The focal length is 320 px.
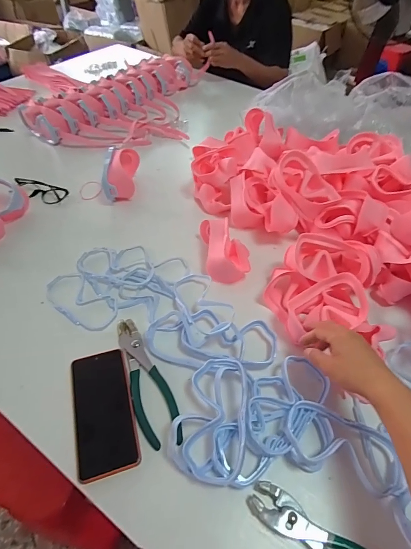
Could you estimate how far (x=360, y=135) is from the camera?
28.48 inches

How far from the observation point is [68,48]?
2.279m

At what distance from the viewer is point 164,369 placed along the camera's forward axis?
1.595 feet

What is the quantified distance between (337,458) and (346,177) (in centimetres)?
54.3

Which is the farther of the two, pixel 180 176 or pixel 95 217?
pixel 180 176

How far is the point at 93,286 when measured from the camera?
584 mm

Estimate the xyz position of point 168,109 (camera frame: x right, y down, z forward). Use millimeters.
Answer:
(-118, -529, 1035)

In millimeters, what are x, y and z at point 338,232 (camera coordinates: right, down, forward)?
(252, -79, 608)

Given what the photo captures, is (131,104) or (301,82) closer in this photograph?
(301,82)

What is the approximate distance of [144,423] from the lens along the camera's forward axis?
0.441m

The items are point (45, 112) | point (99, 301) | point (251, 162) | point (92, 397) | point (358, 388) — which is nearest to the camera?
point (358, 388)

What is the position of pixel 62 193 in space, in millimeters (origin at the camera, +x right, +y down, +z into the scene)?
(-328, -186, 742)

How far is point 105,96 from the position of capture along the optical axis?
3.103ft

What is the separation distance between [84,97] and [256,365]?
0.879m

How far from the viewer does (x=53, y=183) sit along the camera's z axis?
0.964 meters

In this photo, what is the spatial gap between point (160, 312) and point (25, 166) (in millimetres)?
659

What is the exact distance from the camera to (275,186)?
2.122 feet

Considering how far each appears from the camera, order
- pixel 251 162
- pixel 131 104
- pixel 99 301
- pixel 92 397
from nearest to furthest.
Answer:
pixel 92 397 → pixel 99 301 → pixel 251 162 → pixel 131 104

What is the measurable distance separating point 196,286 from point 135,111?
699mm

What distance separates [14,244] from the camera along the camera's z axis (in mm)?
646

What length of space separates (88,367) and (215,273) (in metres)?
0.259

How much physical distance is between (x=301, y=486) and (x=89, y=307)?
412 millimetres

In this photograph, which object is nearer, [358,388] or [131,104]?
[358,388]
